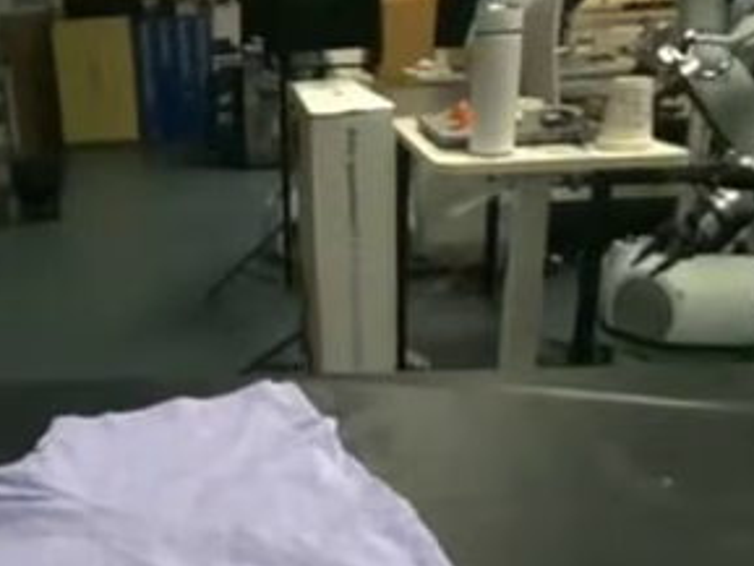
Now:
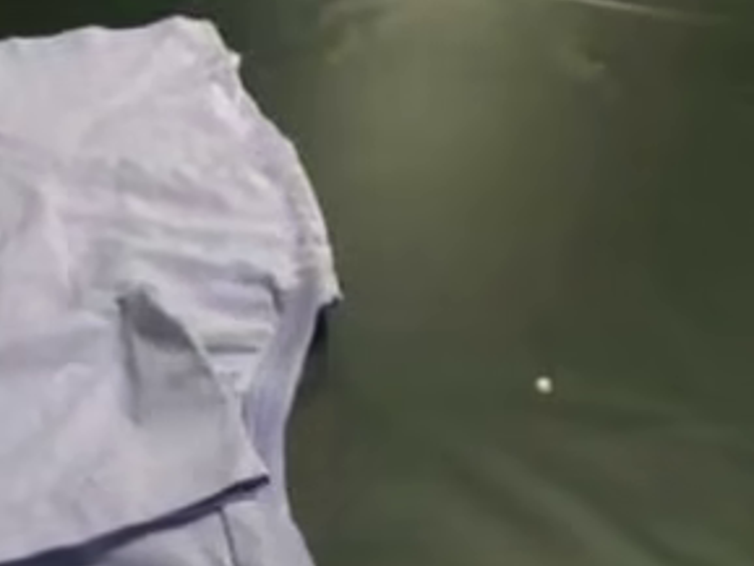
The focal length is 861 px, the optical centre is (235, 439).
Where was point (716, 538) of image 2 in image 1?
out of view
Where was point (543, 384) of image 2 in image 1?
out of view
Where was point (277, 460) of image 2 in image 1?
out of view
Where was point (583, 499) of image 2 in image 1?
out of view
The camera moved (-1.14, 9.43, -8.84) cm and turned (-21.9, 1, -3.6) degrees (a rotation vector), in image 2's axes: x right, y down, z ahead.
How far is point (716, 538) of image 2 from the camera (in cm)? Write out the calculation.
Same point in image 1: out of view, so can't triangulate
Estimated depth ~ 26.6 cm
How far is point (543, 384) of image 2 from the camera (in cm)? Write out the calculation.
Same point in image 1: out of view, so can't triangulate
Estimated depth ~ 31.2 cm
